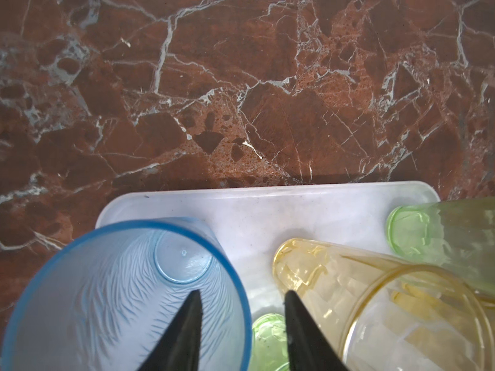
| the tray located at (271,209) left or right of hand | Right |
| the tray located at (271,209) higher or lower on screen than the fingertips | Higher |
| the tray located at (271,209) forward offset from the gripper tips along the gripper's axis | 130 millimeters |
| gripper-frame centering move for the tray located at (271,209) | 28 millimeters right and 38 millimeters down |
